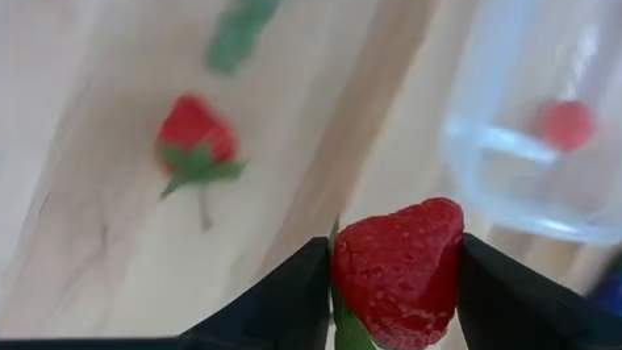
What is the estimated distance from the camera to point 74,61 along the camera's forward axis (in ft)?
0.572

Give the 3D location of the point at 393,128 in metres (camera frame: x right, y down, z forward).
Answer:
(0.043, -0.024, 0.216)

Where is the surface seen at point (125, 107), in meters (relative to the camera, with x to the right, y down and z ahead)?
(-0.076, -0.028, 0.183)

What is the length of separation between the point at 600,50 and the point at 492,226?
0.399 ft

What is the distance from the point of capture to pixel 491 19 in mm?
213

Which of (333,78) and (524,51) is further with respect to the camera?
(524,51)

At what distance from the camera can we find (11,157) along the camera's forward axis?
0.583ft

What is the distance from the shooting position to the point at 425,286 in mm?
86

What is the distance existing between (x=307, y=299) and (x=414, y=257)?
0.089 feet

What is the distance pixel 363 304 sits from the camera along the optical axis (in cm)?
8.7

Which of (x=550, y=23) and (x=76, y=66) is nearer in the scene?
(x=76, y=66)

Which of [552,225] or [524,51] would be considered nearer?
[552,225]

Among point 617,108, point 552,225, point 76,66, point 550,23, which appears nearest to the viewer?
point 76,66

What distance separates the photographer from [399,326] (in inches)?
3.37

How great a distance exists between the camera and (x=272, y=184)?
0.682 ft

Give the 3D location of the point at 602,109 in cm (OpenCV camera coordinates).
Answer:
(18.2, -4.1, 24.9)

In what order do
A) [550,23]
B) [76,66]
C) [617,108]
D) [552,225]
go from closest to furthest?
1. [76,66]
2. [552,225]
3. [550,23]
4. [617,108]

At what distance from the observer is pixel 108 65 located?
0.582 ft

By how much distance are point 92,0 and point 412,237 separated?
154 millimetres

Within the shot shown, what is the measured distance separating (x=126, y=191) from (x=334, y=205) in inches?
3.78

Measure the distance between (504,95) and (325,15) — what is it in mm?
109

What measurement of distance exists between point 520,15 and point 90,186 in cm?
22.4

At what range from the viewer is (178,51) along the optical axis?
18.2 centimetres
